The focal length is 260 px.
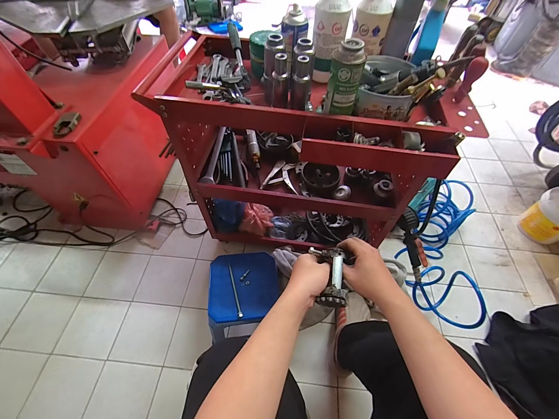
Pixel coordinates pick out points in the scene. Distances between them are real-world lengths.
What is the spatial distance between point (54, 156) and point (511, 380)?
1.720m

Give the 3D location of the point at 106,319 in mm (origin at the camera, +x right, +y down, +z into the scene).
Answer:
(-654, 416, 965)

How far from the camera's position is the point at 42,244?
1.164 metres

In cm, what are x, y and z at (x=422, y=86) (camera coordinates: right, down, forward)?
(29.6, -25.4, 52.8)

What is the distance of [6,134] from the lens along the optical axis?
780mm

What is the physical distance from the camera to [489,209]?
134.7cm

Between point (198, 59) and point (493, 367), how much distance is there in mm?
1452

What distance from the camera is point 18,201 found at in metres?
1.333

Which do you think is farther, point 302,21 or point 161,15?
point 161,15

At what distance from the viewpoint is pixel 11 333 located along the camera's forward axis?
37.58 inches

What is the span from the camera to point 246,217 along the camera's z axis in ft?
3.440

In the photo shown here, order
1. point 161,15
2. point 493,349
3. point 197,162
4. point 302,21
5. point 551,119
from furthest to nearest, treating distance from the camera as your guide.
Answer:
point 161,15 → point 551,119 → point 493,349 → point 197,162 → point 302,21

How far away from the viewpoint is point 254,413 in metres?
0.330

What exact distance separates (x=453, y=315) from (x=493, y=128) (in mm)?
1708

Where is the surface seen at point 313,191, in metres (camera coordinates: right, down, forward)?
(0.114, -0.058, 0.842)

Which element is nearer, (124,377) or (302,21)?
(302,21)

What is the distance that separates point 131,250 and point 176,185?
408 mm

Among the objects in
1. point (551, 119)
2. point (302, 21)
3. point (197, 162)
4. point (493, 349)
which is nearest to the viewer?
point (302, 21)

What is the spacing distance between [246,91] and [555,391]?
1.385 m

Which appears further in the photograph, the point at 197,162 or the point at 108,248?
the point at 108,248

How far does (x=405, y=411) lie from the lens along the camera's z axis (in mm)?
415

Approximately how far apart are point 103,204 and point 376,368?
3.804ft

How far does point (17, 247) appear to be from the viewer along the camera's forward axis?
115.7 centimetres
